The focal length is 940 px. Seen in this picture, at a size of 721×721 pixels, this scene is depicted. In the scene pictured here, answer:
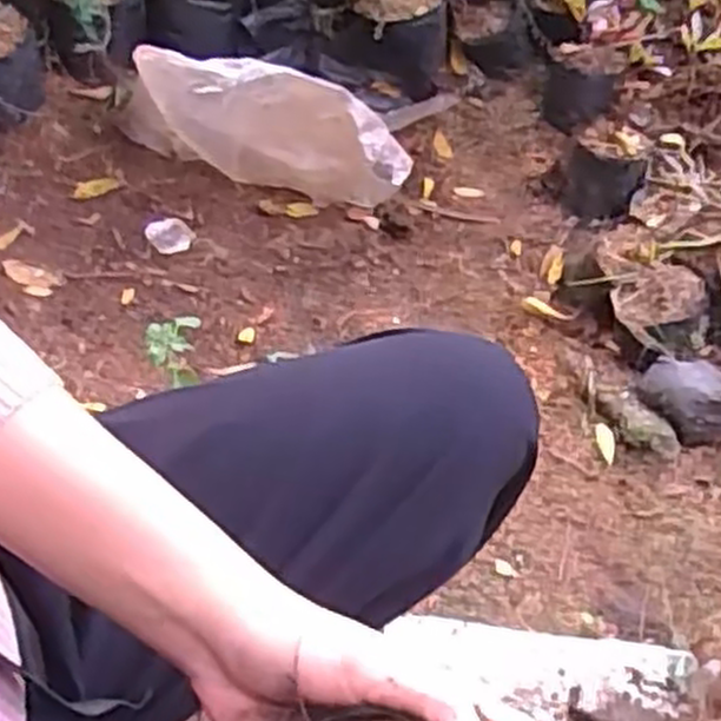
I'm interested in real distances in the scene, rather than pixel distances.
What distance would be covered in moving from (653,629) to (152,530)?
72.8cm

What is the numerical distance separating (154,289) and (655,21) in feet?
3.01

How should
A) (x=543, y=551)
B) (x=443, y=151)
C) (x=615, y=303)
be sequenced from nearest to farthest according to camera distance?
1. (x=543, y=551)
2. (x=615, y=303)
3. (x=443, y=151)

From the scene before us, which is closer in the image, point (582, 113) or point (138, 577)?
point (138, 577)

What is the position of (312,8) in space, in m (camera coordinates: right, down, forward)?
(-0.081, -0.600, 1.593)

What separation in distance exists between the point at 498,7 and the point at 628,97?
0.33 m

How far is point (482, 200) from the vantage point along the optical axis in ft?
5.03

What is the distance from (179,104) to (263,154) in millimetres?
149

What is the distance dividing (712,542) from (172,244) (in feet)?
2.75

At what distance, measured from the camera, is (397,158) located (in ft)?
4.61

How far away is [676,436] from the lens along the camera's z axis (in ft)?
3.80

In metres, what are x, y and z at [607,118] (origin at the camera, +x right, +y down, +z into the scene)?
(0.383, -0.377, 1.471)

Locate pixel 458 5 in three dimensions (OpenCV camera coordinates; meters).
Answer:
(0.168, -0.607, 1.601)

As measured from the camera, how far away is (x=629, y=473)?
1.15m

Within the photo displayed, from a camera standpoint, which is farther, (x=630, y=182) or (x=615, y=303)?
(x=630, y=182)

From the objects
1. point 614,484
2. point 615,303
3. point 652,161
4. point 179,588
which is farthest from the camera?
point 652,161

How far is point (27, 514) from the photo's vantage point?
14.59 inches

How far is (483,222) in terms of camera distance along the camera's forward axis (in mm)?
1506

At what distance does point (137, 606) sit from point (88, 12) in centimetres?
128.2

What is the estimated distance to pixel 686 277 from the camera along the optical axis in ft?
4.15

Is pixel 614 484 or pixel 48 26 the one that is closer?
pixel 614 484

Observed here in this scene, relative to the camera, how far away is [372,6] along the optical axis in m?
1.53

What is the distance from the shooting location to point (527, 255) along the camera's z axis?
144.1 centimetres
